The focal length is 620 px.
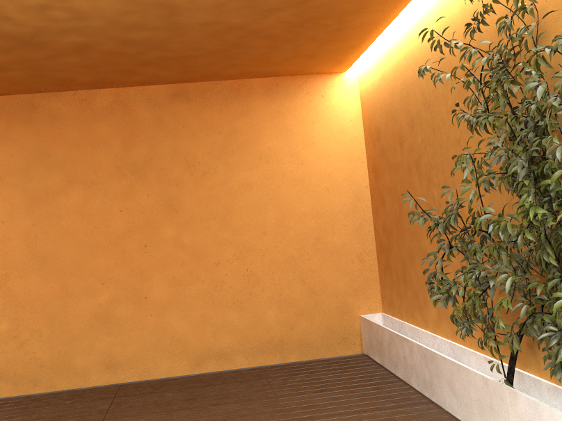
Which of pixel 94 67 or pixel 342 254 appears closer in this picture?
pixel 94 67

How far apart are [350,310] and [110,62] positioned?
136 inches

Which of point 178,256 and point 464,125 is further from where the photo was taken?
point 178,256

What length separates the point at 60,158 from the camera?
20.3 ft

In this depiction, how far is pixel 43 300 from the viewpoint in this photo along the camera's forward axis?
612 centimetres

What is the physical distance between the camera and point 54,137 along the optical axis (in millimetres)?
6194

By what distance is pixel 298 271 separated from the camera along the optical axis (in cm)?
648

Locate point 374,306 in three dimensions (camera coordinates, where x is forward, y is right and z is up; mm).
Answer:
(6578, 990, -1020)

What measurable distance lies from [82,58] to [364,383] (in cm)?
367

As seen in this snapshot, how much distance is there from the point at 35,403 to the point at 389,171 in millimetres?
3937

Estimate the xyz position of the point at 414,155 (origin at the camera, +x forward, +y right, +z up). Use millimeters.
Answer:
(5215, 1125, 460)

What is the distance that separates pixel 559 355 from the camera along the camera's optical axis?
3.02 m

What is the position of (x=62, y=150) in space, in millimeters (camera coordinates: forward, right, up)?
(6201, -2215, 611)

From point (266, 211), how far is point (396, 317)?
170 cm

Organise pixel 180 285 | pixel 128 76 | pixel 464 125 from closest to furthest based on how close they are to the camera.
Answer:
pixel 464 125
pixel 128 76
pixel 180 285

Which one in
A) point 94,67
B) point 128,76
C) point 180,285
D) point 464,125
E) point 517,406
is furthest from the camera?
point 180,285

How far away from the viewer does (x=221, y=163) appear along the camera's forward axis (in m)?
6.42

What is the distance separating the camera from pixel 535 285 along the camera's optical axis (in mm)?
3203

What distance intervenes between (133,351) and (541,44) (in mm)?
4707

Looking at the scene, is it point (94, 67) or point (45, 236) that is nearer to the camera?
point (94, 67)

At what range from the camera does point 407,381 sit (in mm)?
5182

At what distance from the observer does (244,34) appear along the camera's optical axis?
5.00 m

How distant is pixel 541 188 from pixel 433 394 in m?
2.28
